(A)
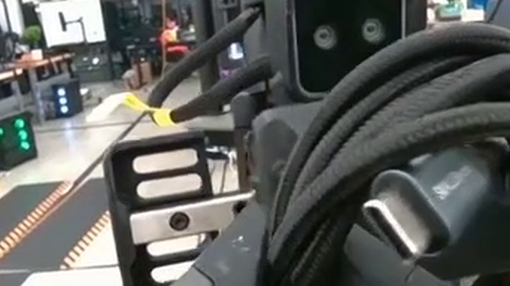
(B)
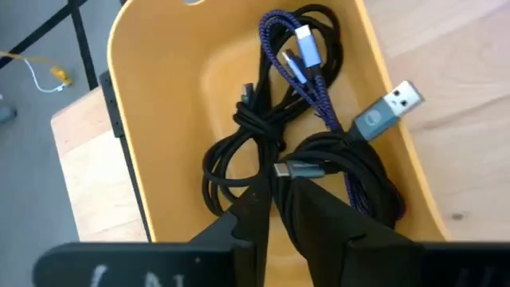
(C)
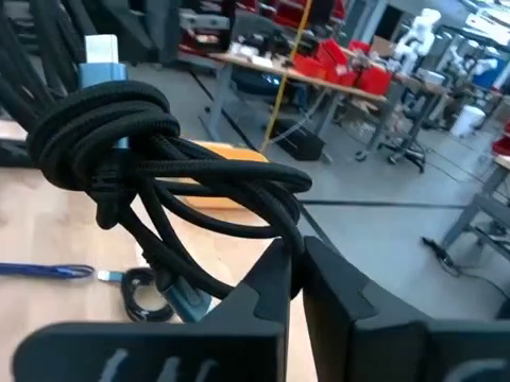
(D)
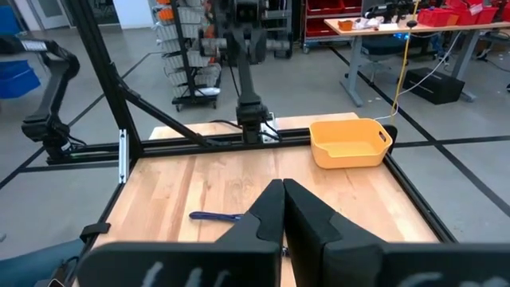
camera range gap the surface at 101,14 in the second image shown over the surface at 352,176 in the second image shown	1.3 meters
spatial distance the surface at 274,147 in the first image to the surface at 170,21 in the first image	6.0 meters
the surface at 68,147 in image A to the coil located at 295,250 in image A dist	5.1 meters
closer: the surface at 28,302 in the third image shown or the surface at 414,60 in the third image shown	The surface at 28,302 in the third image shown
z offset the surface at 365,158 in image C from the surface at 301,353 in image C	3.3 meters
